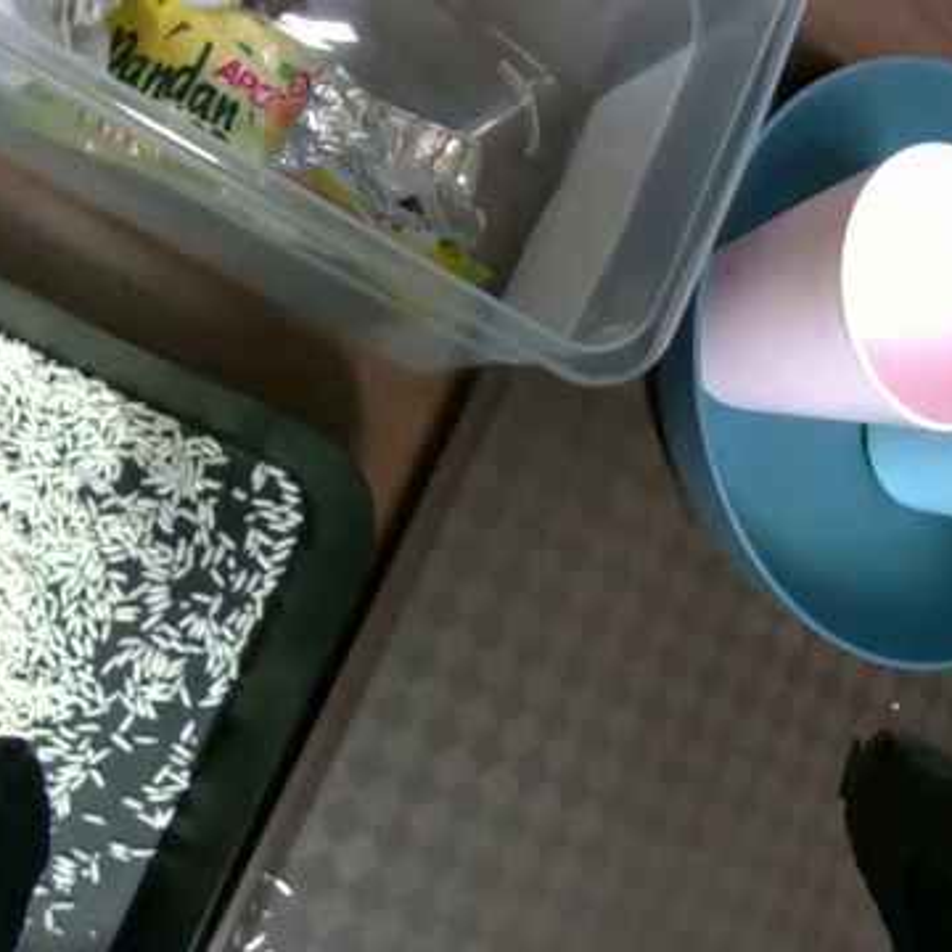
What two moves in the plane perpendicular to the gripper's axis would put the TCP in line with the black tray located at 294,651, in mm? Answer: 42 millimetres to the left, 84 millimetres down
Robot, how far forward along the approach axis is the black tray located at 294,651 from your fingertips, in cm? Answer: 13.3 centimetres
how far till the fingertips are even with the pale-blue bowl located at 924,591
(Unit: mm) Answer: 196 millimetres
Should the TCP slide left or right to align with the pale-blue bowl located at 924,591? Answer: right
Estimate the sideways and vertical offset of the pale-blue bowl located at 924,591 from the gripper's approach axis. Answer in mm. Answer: 180 millimetres to the right, 105 millimetres down
